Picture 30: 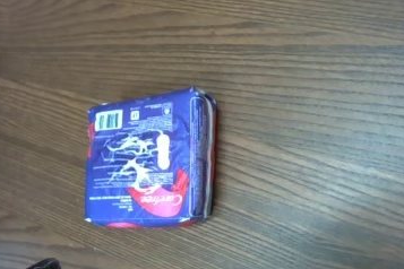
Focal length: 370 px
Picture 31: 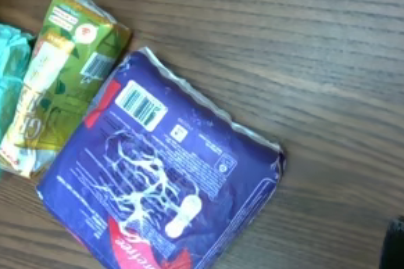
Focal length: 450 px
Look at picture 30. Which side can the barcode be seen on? left
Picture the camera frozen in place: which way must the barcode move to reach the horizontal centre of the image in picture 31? right
